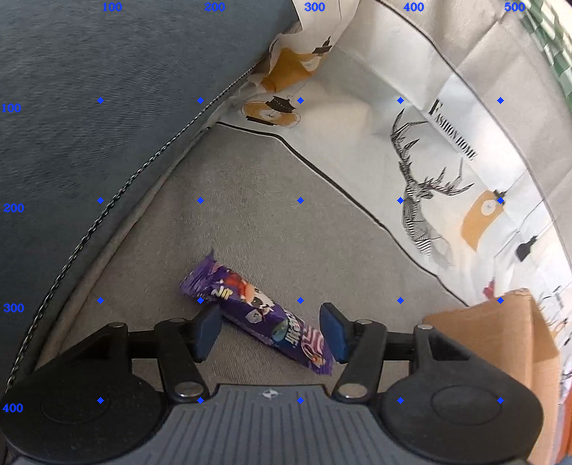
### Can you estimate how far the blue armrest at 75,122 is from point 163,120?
Estimated: 7.6 cm.

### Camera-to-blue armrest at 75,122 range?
Around 6.5 cm.

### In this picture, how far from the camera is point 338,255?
24.7 cm.

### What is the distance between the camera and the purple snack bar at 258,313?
Close to 16.7 cm.

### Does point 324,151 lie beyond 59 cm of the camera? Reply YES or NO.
NO

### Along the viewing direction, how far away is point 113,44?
Approximately 6.6 cm.

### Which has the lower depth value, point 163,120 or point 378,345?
Point 378,345, it seems.

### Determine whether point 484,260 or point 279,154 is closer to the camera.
Point 279,154 is closer to the camera.

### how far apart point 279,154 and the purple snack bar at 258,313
Looks like 15.4 cm.

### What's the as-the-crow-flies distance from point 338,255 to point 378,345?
Somewhere around 16.8 cm.

